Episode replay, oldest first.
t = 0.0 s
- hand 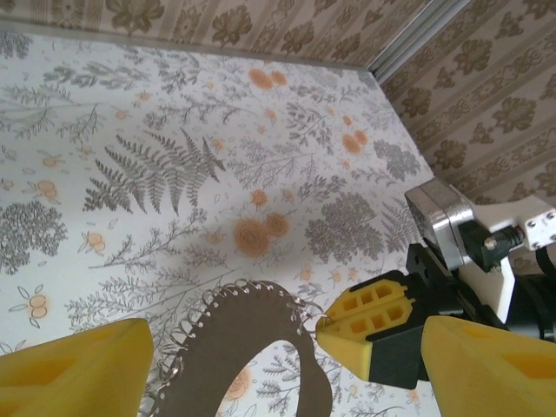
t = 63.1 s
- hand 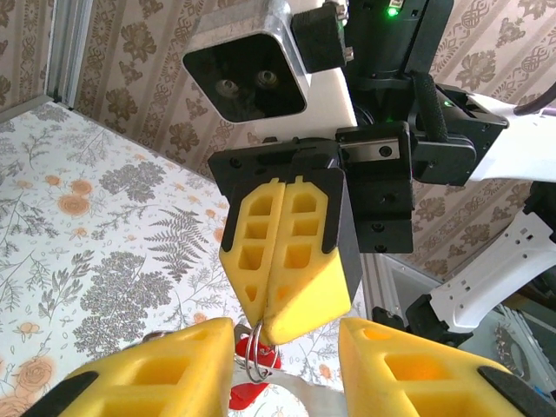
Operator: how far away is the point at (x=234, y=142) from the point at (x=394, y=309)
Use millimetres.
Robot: 487
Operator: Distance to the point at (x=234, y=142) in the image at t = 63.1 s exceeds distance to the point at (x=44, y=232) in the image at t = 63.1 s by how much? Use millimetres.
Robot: 287
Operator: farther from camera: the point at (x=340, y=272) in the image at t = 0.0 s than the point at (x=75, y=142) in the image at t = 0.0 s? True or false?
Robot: True
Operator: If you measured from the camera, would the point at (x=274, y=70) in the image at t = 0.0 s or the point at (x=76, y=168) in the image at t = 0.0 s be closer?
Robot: point at (x=76, y=168) in the image at t = 0.0 s
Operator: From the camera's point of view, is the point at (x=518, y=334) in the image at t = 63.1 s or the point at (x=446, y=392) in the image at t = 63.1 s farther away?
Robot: point at (x=518, y=334) in the image at t = 63.1 s
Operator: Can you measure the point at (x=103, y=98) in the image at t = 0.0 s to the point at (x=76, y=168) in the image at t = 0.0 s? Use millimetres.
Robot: 91
